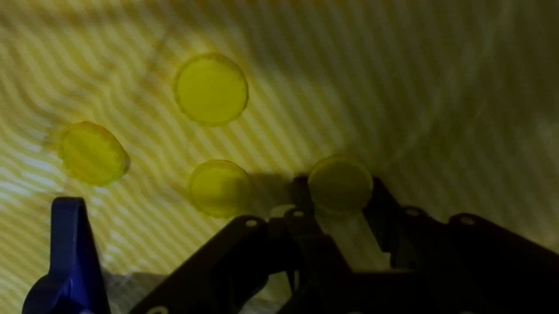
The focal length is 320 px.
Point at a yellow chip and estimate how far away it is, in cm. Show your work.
Location: (340, 182)
Edges: (310, 170), (367, 202)
Span in the image = sqrt((367 - 310)**2 + (202 - 170)**2) = 65 px
Actual span ~ 3.3 cm
Distance = focal length * actual span / span in the image = 320 * 3.3 / 65 = 16.2 cm
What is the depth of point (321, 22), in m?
0.127
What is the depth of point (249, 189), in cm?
16.4
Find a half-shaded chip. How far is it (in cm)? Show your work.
Location: (219, 188)
Edges: (186, 190), (251, 189)
Span in the image = sqrt((251 - 186)**2 + (190 - 189)**2) = 65 px
Actual span ~ 3.4 cm
Distance = focal length * actual span / span in the image = 320 * 3.4 / 65 = 16.7 cm
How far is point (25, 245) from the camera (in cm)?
18.7
